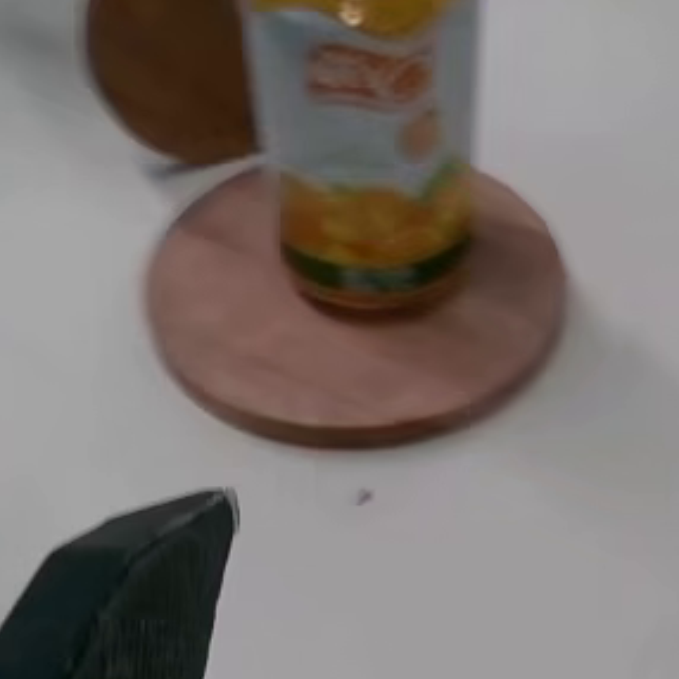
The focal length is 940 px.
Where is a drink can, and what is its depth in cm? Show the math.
Position in the image: (362, 96)
Edges: (252, 91), (476, 91)
Size in the image = 476 - 252 = 224 px
True size ≈ 6.2 cm
Depth = focal length × true size / size in the image = 940 × 6.2 / 224 = 26.0 cm
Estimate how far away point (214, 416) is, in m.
0.30
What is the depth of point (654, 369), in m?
0.32
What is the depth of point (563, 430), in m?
0.30
